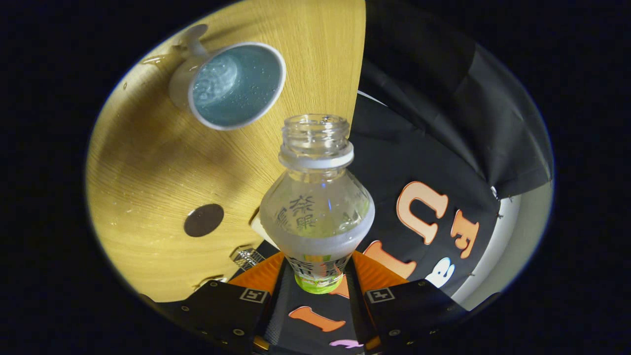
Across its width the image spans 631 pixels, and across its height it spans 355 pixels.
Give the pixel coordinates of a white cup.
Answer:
[231,86]

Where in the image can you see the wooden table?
(148,162)

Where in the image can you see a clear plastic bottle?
(316, 207)

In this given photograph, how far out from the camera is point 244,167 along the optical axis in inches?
12.01

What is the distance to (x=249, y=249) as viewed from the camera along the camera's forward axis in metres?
0.521

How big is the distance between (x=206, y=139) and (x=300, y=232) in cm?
22.4

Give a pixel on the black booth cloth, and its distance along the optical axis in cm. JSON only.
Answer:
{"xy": [443, 148], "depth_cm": 83.6}

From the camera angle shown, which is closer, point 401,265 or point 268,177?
point 268,177

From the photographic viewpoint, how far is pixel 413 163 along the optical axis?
78.5 cm

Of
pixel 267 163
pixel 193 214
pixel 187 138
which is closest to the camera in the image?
pixel 187 138

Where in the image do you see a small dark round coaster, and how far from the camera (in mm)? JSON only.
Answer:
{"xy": [203, 220], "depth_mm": 278}

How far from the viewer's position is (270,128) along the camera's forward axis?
29.6 centimetres

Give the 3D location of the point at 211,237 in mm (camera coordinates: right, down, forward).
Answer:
(-284, 161, 330)

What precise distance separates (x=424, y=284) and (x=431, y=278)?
34.29 inches

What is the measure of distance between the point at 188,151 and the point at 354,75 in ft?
1.630

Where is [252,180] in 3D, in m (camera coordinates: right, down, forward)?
(-0.158, -0.009, 0.356)

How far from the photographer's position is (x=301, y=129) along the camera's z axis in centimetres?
6.3

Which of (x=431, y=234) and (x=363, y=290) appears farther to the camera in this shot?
(x=431, y=234)

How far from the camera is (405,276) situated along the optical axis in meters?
0.559

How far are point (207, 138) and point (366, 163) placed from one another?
706 mm

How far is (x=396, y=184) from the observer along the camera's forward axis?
0.737 metres

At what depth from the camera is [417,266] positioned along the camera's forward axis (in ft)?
1.893
